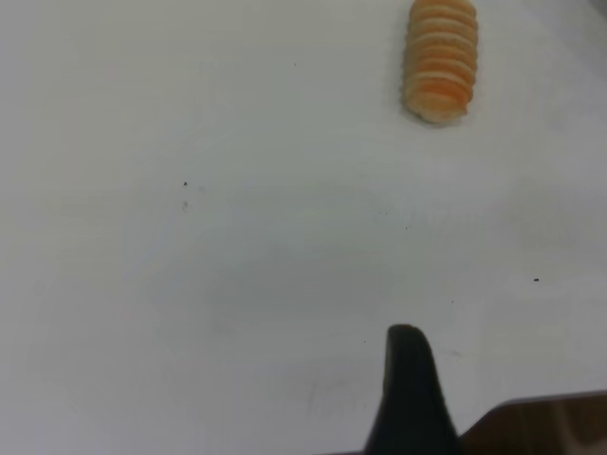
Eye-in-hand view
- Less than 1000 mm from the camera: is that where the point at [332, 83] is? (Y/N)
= Y
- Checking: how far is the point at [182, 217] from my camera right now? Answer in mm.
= 487
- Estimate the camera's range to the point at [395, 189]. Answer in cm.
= 50
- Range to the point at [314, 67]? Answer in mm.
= 561
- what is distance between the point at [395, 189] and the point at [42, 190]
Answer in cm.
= 30
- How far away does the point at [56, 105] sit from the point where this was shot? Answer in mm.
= 545
